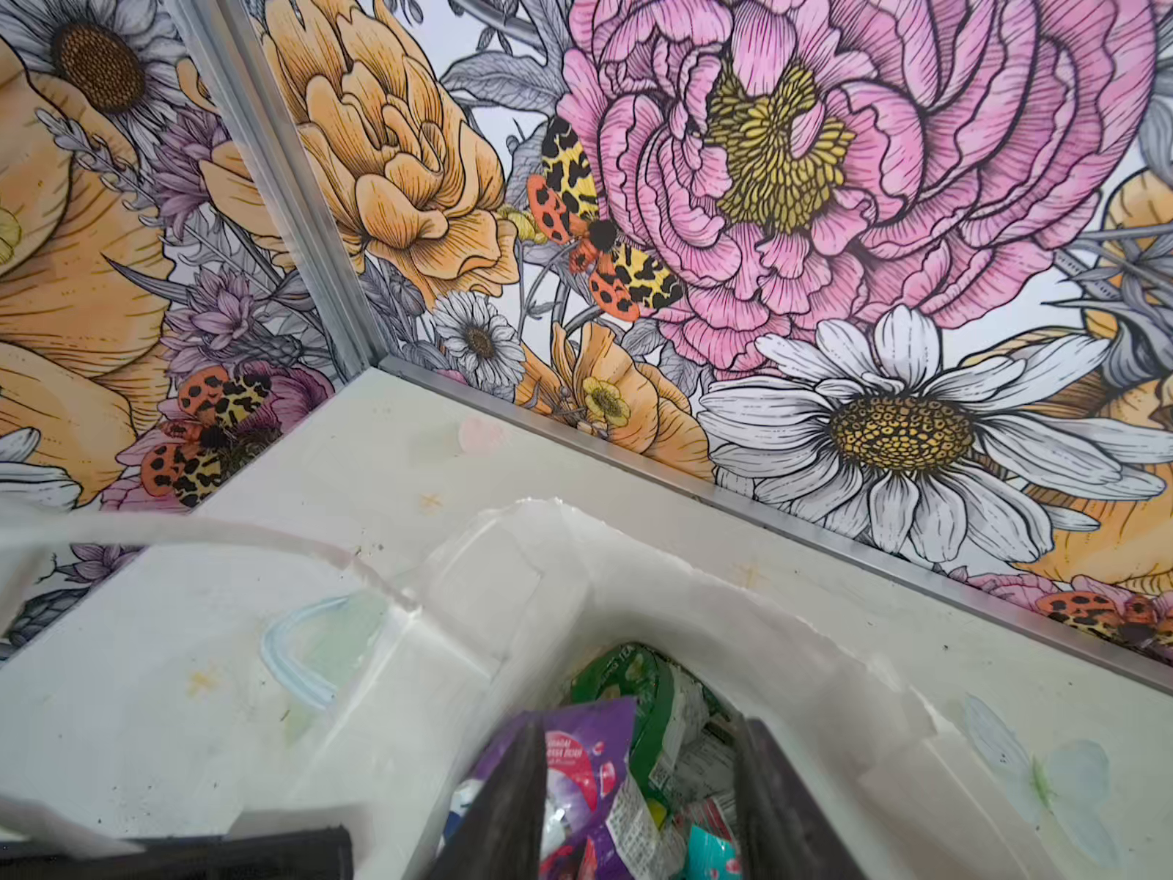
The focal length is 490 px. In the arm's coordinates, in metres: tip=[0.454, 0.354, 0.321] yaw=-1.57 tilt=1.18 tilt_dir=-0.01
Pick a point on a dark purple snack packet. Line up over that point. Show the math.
Dark purple snack packet: pixel (590, 761)
Where the gripper would land: (624, 872)
Gap right in the image ≈ -0.012 m
Gap up in the image ≈ 0.014 m
Image right, in the arm's axes = (cos(yaw), sin(yaw)) = (cos(-1.57), sin(-1.57)) = (0.001, -1.000)
Image up, in the arm's axes = (-sin(yaw), cos(yaw)) = (1.000, 0.001)
Move = gap right × image right + gap up × image up = -0.012 × (0.001, -1.000) + 0.014 × (1.000, 0.001) = (0.014, 0.012) m
New position = tip + move = (0.454, 0.354) + (0.014, 0.012) = (0.468, 0.366) m
Distance to move = √(0.014² + 0.012²) = 0.018 m
Lined up already (within 0.02 m)? 0.018 < 0.02, so yes
